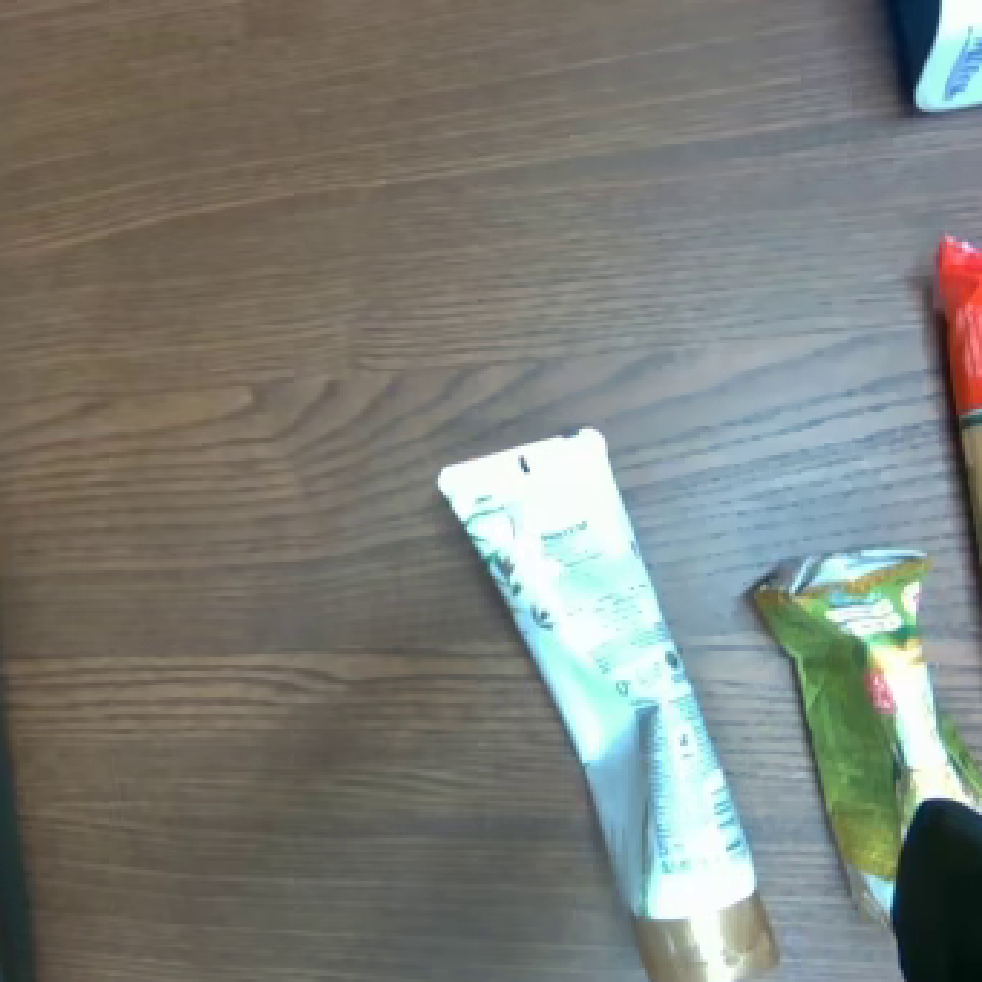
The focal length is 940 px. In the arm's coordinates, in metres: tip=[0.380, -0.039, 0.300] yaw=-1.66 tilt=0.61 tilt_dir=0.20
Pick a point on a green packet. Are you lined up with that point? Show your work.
Green packet: at (836, 600)
Spot straight below the gripper: (528, 693)
Error right in the image ~ 0.108 m
Error up in the image ~ 0.037 m
Image right, in the arm's axes = (cos(yaw), sin(yaw)) = (cos(-1.66), sin(-1.66)) = (-0.089, -0.996)
Image up, in the arm's axes = (-sin(yaw), cos(yaw)) = (0.996, -0.089)
Move = error right * image right + error up * image up = 0.108 * (-0.089, -0.996) + 0.037 * (0.996, -0.089) = (0.027, -0.111) m
Goal = tip + move = (0.380, -0.039) + (0.027, -0.111) = (0.407, -0.150) m
Distance to move = sqrt(0.027**2 + (-0.111)**2) = 0.114 m
Lined up (within 0.02 m)? 0.114 >= 0.02, so no
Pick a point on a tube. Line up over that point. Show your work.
Tube: at (537, 499)
Spot straight below the gripper: (528, 693)
Error right in the image ~ 0.005 m
Error up in the image ~ 0.078 m
Image right, in the arm's axes = (cos(yaw), sin(yaw)) = (cos(-1.66), sin(-1.66)) = (-0.089, -0.996)
Image up, in the arm's axes = (-sin(yaw), cos(yaw)) = (0.996, -0.089)
Move = error right * image right + error up * image up = 0.005 * (-0.089, -0.996) + 0.078 * (0.996, -0.089) = (0.077, -0.012) m
Goal = tip + move = (0.380, -0.039) + (0.077, -0.012) = (0.457, -0.051) m
Distance to move = sqrt(0.077**2 + (-0.012)**2) = 0.078 m
Lined up before the move (within 0.02 m)? 0.078 >= 0.02, so no
